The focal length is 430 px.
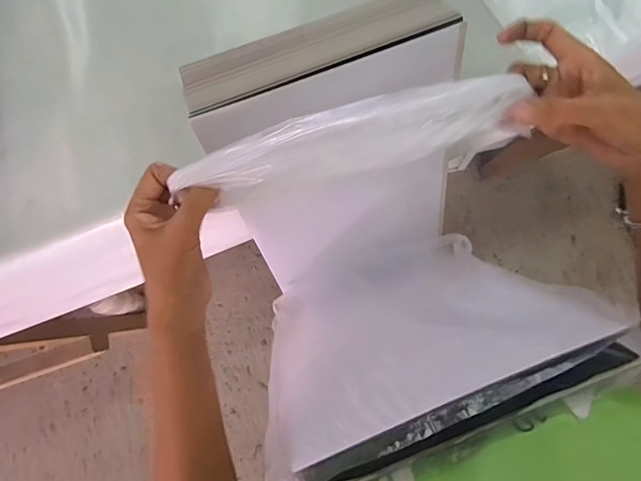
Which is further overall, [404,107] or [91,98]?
[91,98]

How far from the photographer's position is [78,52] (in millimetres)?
548

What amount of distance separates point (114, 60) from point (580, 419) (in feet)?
2.055

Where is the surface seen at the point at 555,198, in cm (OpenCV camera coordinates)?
(71.2, -12.9, 126.8)

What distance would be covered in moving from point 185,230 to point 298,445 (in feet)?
0.556

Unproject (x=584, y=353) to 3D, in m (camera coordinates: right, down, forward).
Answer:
(0.178, 0.076, 0.288)

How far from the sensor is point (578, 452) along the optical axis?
25.3 cm

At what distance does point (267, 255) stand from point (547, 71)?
1.160 ft

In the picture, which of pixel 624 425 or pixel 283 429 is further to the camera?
pixel 283 429

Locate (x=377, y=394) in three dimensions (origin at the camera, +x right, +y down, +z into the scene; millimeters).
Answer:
(41, 111, 315)

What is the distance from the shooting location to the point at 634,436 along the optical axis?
24.8 centimetres

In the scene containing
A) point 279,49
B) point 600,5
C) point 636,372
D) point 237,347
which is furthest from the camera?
point 237,347

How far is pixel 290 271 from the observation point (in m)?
0.533

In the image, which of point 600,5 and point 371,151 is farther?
point 600,5

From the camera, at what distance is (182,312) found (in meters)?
0.321

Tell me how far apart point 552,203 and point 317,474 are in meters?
1.202

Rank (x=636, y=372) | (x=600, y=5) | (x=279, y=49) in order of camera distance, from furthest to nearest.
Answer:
(x=600, y=5), (x=279, y=49), (x=636, y=372)

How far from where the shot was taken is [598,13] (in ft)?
1.658

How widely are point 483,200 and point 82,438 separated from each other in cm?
128.3

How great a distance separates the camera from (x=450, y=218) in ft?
4.112

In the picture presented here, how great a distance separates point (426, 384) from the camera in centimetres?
30.8

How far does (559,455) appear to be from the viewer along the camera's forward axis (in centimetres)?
25.6
